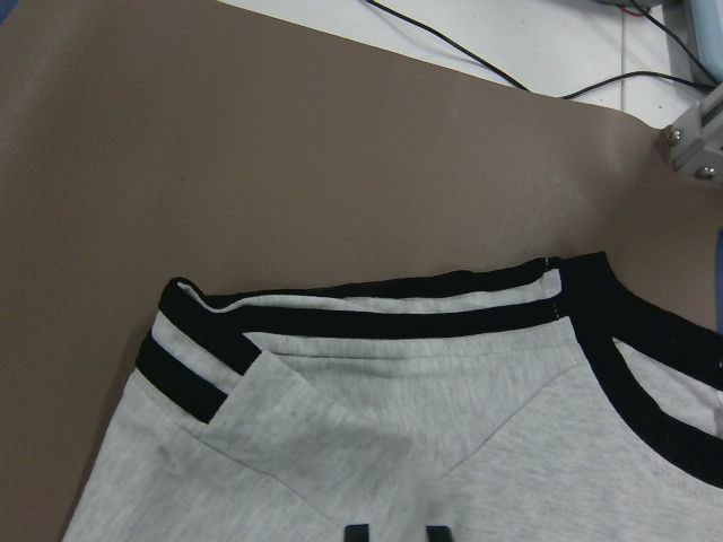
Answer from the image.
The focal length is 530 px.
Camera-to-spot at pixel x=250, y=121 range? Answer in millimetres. 263
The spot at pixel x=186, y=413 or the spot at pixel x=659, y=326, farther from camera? spot at pixel x=659, y=326
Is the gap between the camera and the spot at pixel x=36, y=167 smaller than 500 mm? Yes
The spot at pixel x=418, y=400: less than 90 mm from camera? No
